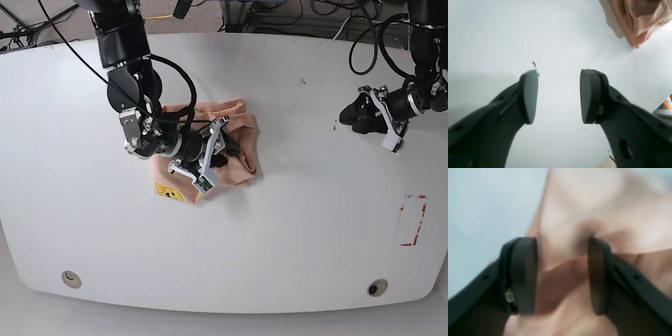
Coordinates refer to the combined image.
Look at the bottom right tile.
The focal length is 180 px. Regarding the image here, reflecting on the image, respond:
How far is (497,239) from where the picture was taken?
211mm

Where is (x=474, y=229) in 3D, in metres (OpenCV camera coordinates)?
(-0.102, -0.027, 0.220)

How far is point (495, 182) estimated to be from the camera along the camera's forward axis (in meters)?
0.221

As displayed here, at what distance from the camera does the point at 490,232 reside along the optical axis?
21.4 cm

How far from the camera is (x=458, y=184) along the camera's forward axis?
0.768ft

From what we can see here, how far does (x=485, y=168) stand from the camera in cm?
22.7

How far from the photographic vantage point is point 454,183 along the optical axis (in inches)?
9.27

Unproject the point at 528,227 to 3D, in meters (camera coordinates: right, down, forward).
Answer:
(-0.034, -0.027, 0.202)

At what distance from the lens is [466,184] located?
0.231m

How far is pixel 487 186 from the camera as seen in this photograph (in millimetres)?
223

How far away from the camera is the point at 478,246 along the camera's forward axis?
216mm
